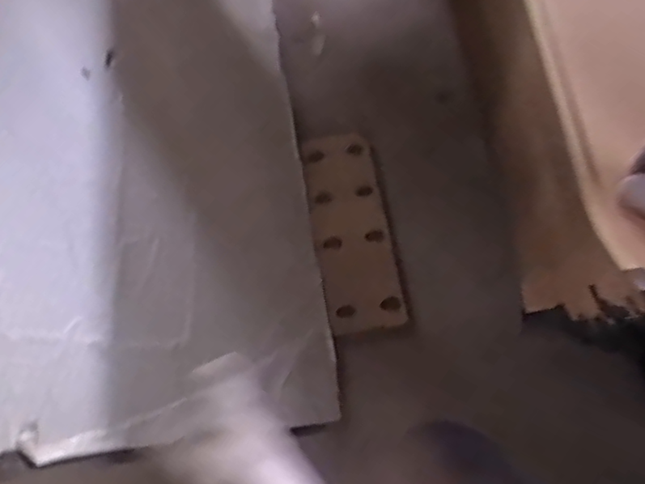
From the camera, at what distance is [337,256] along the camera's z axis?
3.325ft

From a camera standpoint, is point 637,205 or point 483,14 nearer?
point 637,205

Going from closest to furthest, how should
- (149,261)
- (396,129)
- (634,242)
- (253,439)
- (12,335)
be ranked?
(253,439) → (634,242) → (12,335) → (149,261) → (396,129)

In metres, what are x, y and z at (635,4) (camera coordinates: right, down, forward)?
(0.408, -0.310, 0.768)

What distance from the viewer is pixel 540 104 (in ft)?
2.134

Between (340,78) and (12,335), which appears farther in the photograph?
(340,78)

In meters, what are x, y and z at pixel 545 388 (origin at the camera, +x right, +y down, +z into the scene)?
(0.256, 0.168, 0.675)

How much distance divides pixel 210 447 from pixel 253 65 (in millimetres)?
826

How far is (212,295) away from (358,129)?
0.561 meters

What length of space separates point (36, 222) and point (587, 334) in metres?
0.697

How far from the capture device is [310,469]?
17.67 inches

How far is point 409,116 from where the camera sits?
1.159 metres

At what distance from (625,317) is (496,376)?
167mm

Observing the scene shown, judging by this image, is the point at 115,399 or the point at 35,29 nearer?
the point at 115,399

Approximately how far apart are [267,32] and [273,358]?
0.666m

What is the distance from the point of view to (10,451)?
25.42 inches

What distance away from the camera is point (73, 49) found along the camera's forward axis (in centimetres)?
86.1

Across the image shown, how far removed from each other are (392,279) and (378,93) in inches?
16.07

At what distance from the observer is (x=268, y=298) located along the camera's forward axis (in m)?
0.925

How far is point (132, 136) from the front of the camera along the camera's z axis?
88.1cm

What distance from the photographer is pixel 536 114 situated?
0.667 metres

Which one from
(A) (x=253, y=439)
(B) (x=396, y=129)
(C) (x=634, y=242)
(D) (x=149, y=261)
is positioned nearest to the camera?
(A) (x=253, y=439)

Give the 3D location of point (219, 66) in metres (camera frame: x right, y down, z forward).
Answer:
(-0.185, -0.315, 1.060)
